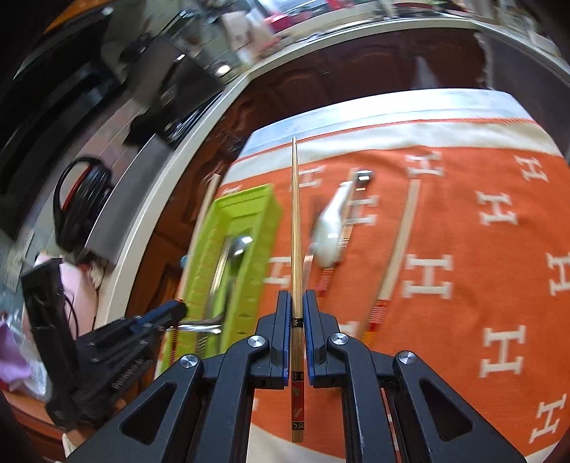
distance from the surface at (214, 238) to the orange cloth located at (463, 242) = 33.9cm
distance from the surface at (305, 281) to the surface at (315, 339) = 16.2cm
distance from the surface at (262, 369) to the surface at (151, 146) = 62.2cm
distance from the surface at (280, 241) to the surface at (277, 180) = 12.6cm
